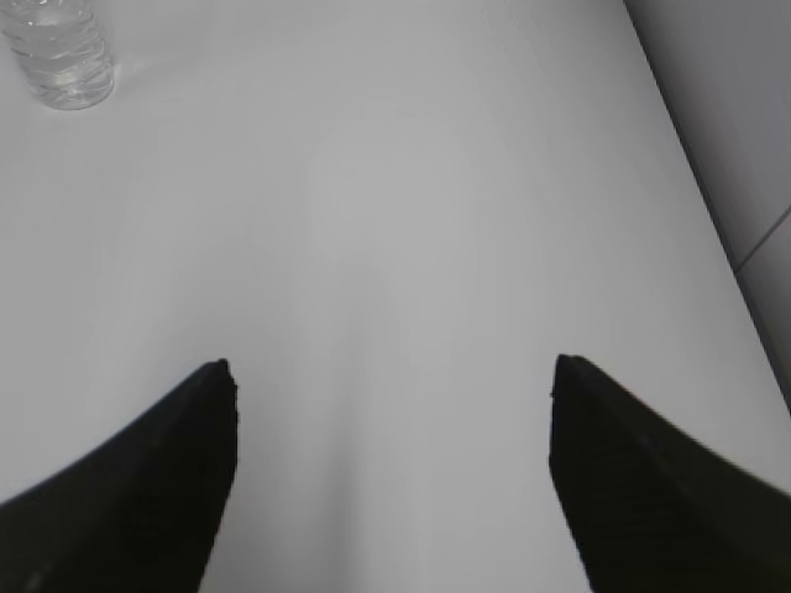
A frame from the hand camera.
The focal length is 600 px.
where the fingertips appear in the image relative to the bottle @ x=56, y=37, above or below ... below
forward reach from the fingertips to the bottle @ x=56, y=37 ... 37.7 centimeters
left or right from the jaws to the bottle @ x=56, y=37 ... left
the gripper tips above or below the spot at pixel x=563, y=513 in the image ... above
